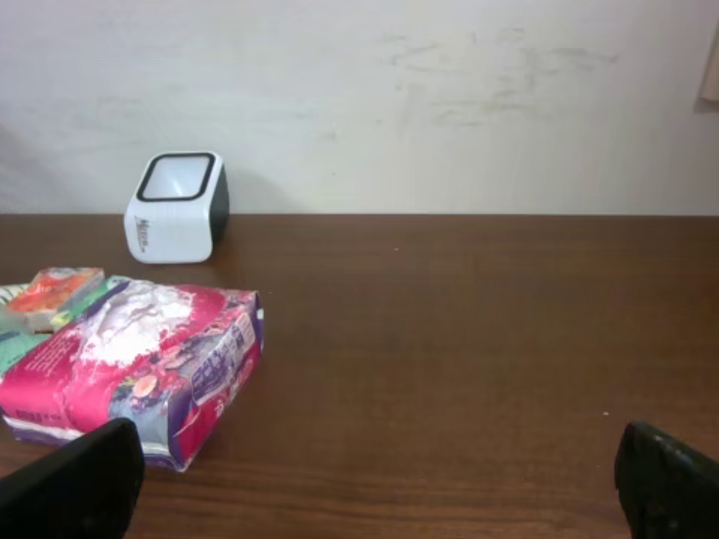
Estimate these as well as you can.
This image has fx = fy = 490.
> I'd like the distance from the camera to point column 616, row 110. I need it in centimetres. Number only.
54.5
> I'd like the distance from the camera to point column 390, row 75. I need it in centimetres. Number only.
55.0
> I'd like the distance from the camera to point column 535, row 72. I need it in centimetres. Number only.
53.4
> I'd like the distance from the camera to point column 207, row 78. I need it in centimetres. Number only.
57.0
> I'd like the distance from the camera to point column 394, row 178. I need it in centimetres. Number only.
61.1
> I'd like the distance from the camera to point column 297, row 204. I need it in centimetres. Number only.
64.0
